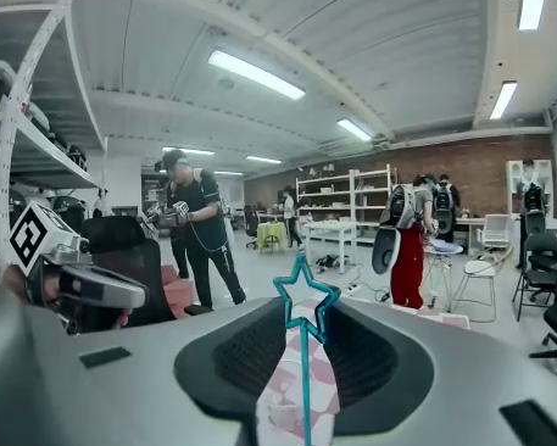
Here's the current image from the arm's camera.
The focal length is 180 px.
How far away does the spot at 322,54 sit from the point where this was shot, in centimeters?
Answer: 160.3 cm
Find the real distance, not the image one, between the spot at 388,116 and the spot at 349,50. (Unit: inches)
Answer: 82.1 in
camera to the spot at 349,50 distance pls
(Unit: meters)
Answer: 1.477 m
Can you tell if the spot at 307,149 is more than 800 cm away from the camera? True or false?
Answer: false
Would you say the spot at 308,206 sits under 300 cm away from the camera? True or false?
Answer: false
